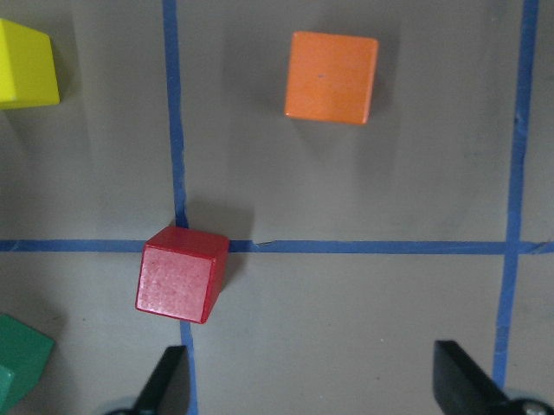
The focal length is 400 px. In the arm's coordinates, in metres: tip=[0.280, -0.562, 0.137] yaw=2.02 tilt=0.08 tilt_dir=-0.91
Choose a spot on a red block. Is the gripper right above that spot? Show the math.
Red block: at (183, 259)
Going straight down, the gripper lands at: (309, 258)
Error right in the image ≈ -0.081 m
Error up in the image ≈ 0.012 m
Image right, in the arm's axes = (cos(yaw), sin(yaw)) = (cos(2.02), sin(2.02)) = (-0.434, 0.901)
Image up, in the arm's axes = (-sin(yaw), cos(yaw)) = (-0.901, -0.434)
Move = error right * image right + error up * image up = -0.081 * (-0.434, 0.901) + 0.012 * (-0.901, -0.434) = (0.024, -0.078) m
Target = tip + move = (0.280, -0.562) + (0.024, -0.078) = (0.304, -0.640) m
Length of the move = sqrt(0.024^2 + (-0.078)^2) = 0.082 m
Lined up (within 0.02 m)? 0.082 >= 0.02, so no
